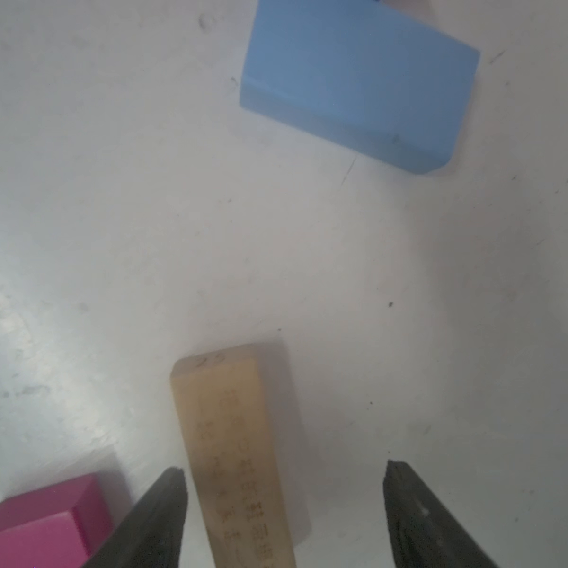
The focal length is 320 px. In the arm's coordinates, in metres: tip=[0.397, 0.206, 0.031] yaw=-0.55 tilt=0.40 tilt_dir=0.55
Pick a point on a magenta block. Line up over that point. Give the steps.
Magenta block: at (48, 527)
Where the gripper would land: (265, 472)
Gap right in the picture ≈ -0.061 m
Gap up in the picture ≈ -0.012 m
Picture right, in the arm's axes = (cos(yaw), sin(yaw)) = (cos(-0.55), sin(-0.55)) = (0.853, -0.523)
Picture up, in the arm's axes = (-sin(yaw), cos(yaw)) = (0.523, 0.853)
Move = gap right × picture right + gap up × picture up = -0.061 × (0.853, -0.523) + (-0.012) × (0.523, 0.853) = (-0.058, 0.022) m
New position = tip + move = (0.397, 0.206) + (-0.058, 0.022) = (0.339, 0.228) m
Distance to move = √((-0.058)² + 0.022²) = 0.062 m
Already lined up (within 0.02 m)? 0.062 ≥ 0.02, so no
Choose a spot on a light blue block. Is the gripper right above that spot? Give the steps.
Light blue block: at (351, 72)
Where the gripper would land: (265, 472)
Gap right in the picture ≈ 0.019 m
Gap up in the picture ≈ 0.102 m
Picture right, in the arm's axes = (cos(yaw), sin(yaw)) = (cos(-0.55), sin(-0.55)) = (0.853, -0.523)
Picture up, in the arm's axes = (-sin(yaw), cos(yaw)) = (0.523, 0.853)
Move = gap right × picture right + gap up × picture up = 0.019 × (0.853, -0.523) + 0.102 × (0.523, 0.853) = (0.070, 0.077) m
New position = tip + move = (0.397, 0.206) + (0.070, 0.077) = (0.467, 0.283) m
Distance to move = √(0.070² + 0.077²) = 0.104 m
Lined up (within 0.02 m)? 0.104 ≥ 0.02, so no
